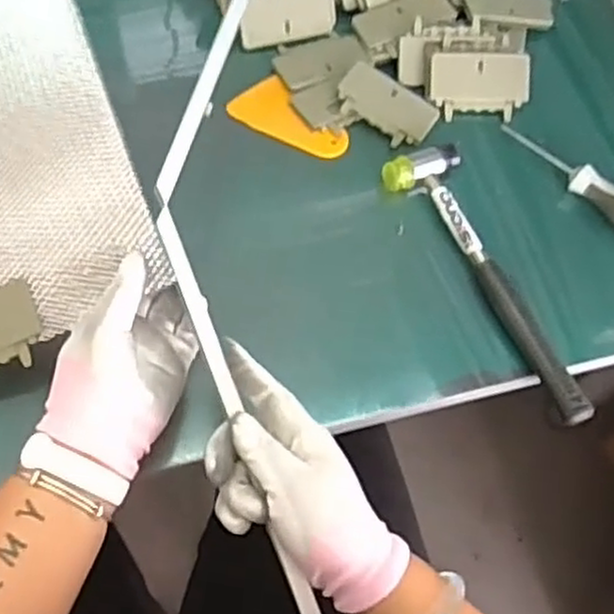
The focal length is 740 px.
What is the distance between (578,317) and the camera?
0.828 meters

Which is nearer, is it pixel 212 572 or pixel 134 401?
pixel 134 401

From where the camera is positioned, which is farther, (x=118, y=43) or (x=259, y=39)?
(x=118, y=43)

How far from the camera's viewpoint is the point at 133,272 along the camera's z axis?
45.8cm

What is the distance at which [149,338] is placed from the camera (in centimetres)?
48.0

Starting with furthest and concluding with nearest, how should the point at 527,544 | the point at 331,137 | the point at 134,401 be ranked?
the point at 527,544 > the point at 331,137 > the point at 134,401

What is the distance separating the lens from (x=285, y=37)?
679 millimetres

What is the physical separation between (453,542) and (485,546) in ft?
0.165

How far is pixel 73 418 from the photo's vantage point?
423mm

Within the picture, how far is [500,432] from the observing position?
124.4cm

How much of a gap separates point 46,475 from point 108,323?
0.317 ft

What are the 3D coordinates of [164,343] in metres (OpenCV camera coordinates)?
(-0.097, 0.025, 0.489)

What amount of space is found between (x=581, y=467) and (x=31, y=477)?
39.10 inches

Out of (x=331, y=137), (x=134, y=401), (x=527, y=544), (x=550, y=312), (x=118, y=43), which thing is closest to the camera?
(x=134, y=401)

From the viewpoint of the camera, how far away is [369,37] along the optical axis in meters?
0.677

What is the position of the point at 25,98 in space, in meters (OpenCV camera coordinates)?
(-0.211, -0.157, 0.536)

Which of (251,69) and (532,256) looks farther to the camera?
(532,256)

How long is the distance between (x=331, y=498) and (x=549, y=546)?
899 mm

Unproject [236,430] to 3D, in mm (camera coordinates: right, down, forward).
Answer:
(-44, 76, 449)

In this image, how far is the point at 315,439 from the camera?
456 millimetres

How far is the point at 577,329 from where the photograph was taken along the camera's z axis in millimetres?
827

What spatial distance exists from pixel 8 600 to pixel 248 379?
18.7cm

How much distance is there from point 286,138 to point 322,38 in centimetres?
11.9
